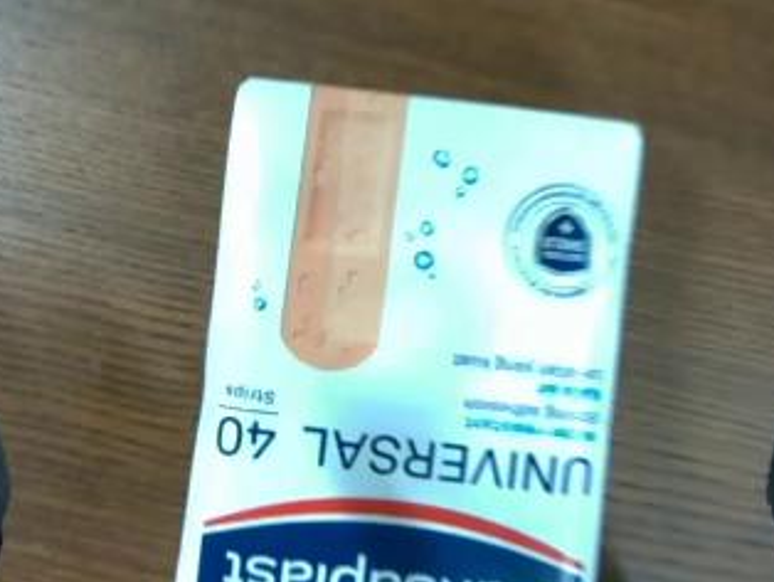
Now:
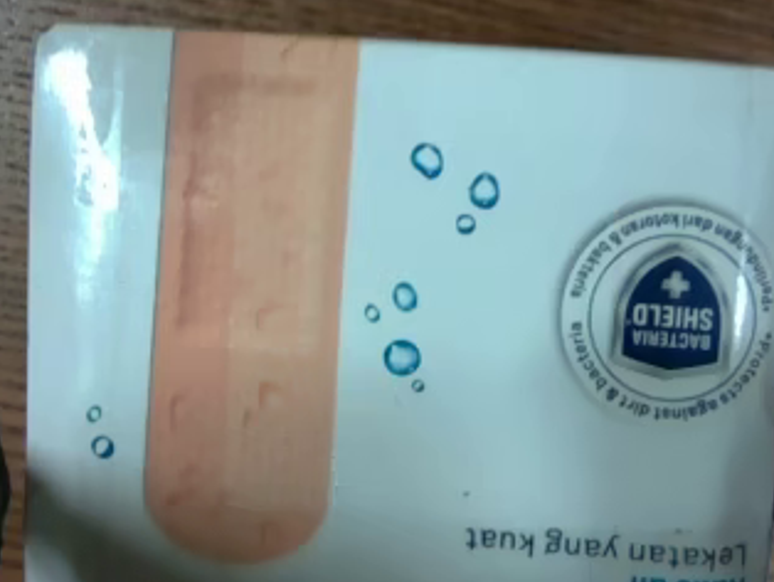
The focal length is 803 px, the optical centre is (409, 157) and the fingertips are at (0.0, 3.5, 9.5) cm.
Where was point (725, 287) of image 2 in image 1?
[591, 230]
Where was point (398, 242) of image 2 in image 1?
[424, 200]
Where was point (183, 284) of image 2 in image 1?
[310, 217]
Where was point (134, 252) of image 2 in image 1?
[284, 200]
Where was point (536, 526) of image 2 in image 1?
[490, 354]
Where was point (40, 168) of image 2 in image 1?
[235, 154]
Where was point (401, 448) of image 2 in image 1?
[421, 308]
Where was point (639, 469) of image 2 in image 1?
[546, 324]
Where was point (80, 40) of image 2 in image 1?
[263, 87]
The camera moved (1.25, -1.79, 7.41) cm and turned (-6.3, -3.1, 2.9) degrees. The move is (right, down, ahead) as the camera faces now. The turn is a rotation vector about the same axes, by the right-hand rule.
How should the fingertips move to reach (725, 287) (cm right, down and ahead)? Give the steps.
In image 1: (591, 230)
Lens distortion: small
Without the rotation = (591, 230) rotated by (6.3, 3.1, -2.9) degrees = (638, 131)
Shift in y = 131 - 287 = -156 px
Pixels from centre = 131 - 157 = -26 px
Depth = (focal length × move down - pixels from centre × move ahead) / shift = (803 × (-1.79) - (-26) × 7.41) / (-156) = (-1437.37 - (-192.66)) / (-156) = -1244.71 / (-156) = 8.0 cm
Right of the camera = (x - centre x) × depth / focal length = (725 - 409) × 8.0 / 803 = 3.1 cm
Down from the camera = (y - centre y) × depth / focal length = (287 - 157) × 8.0 / 803 = 1.3 cm
Offset = (right, down, depth) - fingertips = (3.1, 1.3, 8.0) - (0.0, 3.5, 9.5) = (3.1, -2.2, -1.5) cm
Between the fingers? no
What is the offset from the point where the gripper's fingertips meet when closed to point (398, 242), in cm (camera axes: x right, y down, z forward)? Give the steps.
In image 1: (424, 200)
Lens distortion: small
Without the rotation = (424, 200) rotated by (6.3, 3.1, -2.9) degrees = (468, 110)
Shift in y = 110 - 242 = -132 px
Pixels from centre = 110 - 157 = -47 px
Depth = (focal length × move down - pixels from centre × move ahead) / shift = (803 × (-1.79) - (-47) × 7.41) / (-132) = (-1437.37 - (-348.27)) / (-132) = -1089.1 / (-132) = 8.3 cm
Right of the camera = (x - centre x) × depth / focal length = (398 - 409) × 8.3 / 803 = -0.1 cm
Down from the camera = (y - centre y) × depth / focal length = (242 - 157) × 8.3 / 803 = 0.9 cm
Offset = (right, down, depth) - fingertips = (-0.1, 0.9, 8.3) - (0.0, 3.5, 9.5) = (-0.1, -2.6, -1.2) cm
Between the fingers? no
